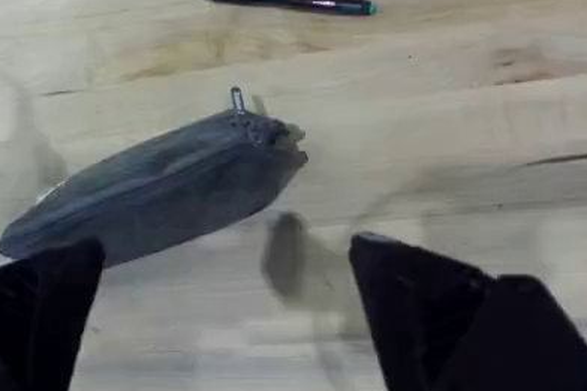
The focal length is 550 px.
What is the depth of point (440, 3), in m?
0.41
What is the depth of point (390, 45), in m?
0.41
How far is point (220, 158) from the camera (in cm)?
36.1
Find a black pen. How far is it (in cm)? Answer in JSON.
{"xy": [340, 2], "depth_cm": 41.7}
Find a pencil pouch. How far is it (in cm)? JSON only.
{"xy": [183, 185], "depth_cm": 36.0}
